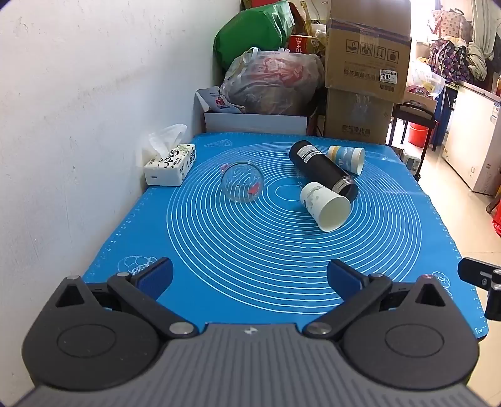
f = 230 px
[request] Give me the width of the white paper cup located at <329, 208>, please.
Options: 5.8cm | 1.9cm | 3.3cm | 1.1cm
[reply] 5.8cm
[request] What is the maximum extent of the white paper cup located at <329, 208>?
Options: 5.2cm | 2.9cm | 9.3cm | 1.6cm
[reply] 9.3cm
[request] Distance of the tissue box located at <169, 171> from the lens?
Options: 11.1cm | 49.3cm | 29.9cm | 18.2cm
[reply] 49.3cm
